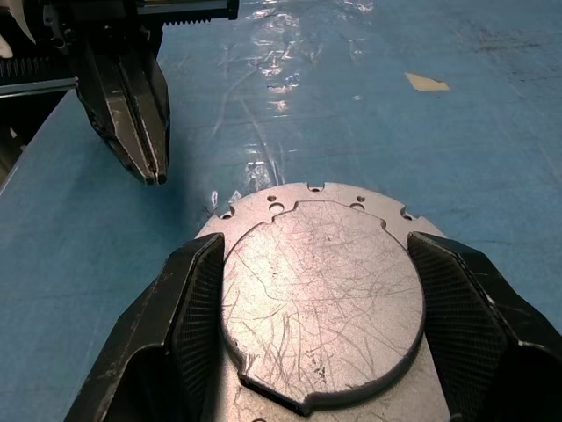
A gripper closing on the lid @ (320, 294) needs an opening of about 5 centimeters.
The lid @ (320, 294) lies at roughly 9 centimeters from the camera.
